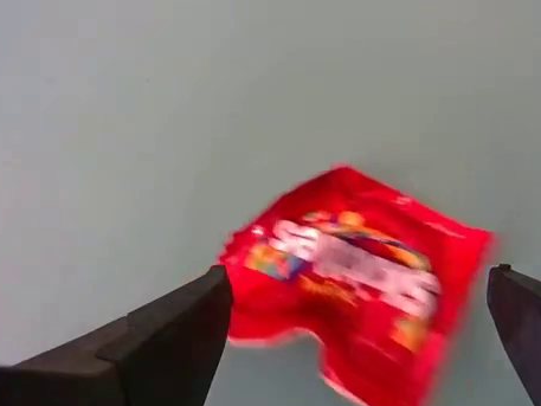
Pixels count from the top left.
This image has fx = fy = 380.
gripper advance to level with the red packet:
1 cm
